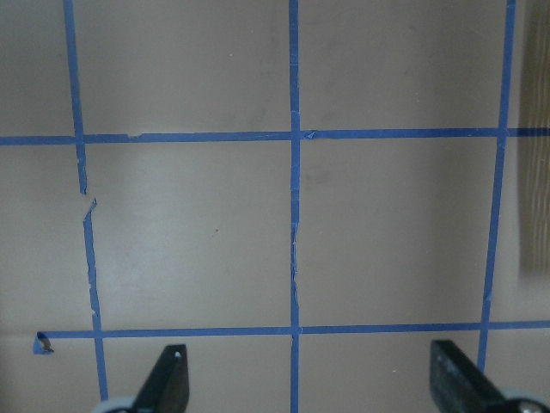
Is the spot at pixel (486, 335) more than 0.38m from where the picture was taken? Yes or no? Answer: Yes.
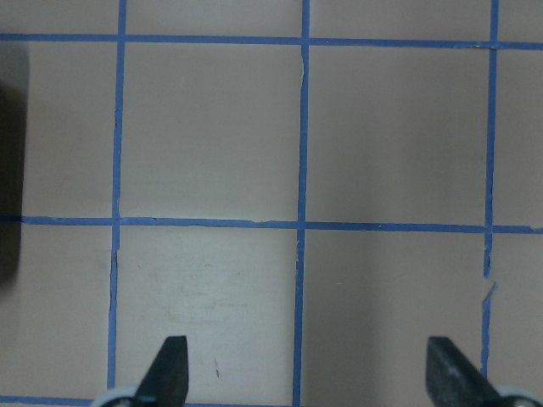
Is the spot at pixel (272, 135) more than 0.32m from where the picture was taken? Yes or no? Answer: Yes.
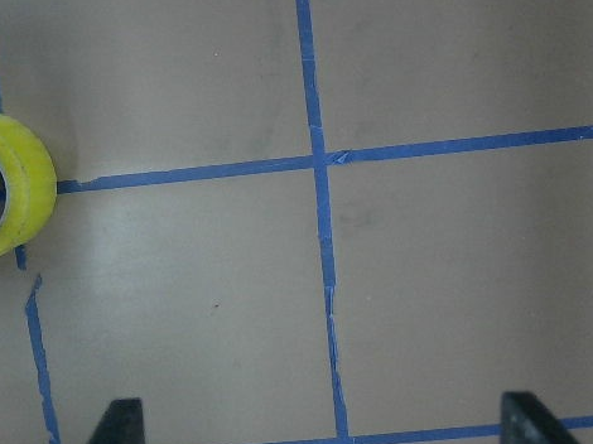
Is the spot at pixel (420, 104) more than 0.6m from where the picture was taken? Yes or no? Answer: No.
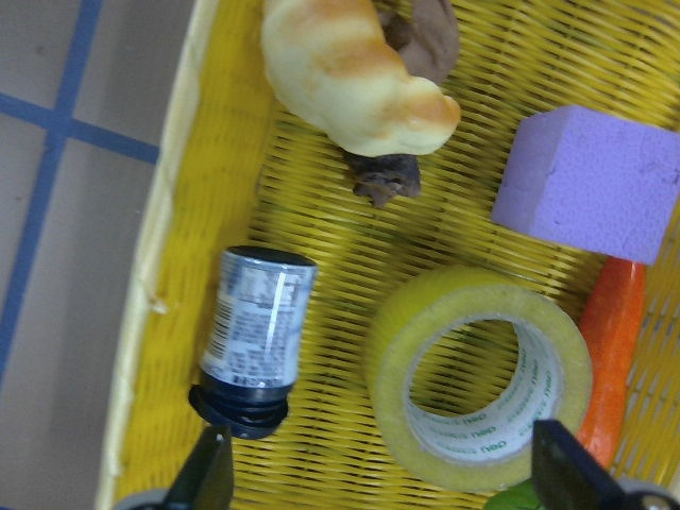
Is the spot at pixel (401, 482) more than 0.4m from where the picture was taken? Yes or no? Answer: No.
